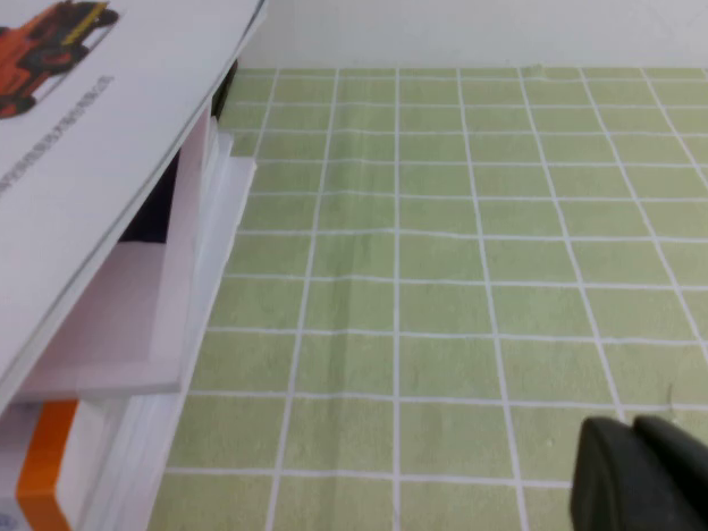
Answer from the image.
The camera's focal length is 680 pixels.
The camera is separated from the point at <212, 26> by 23.9 centimeters.
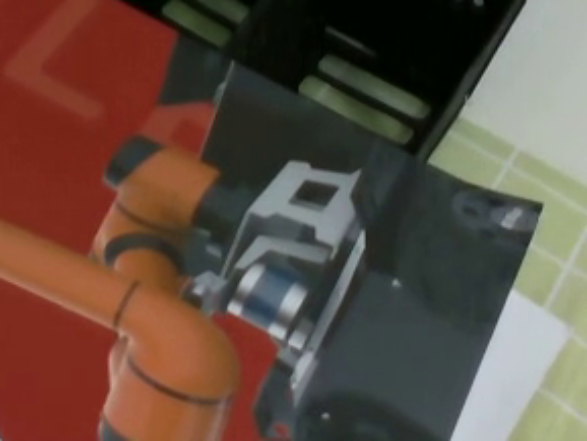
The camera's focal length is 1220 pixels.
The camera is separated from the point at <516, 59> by 59.2 centimeters.
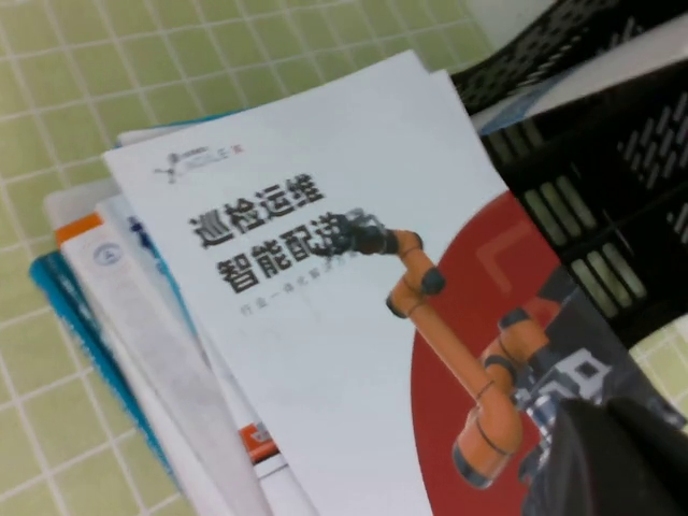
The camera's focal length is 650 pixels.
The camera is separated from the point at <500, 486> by 32.3 centimeters.
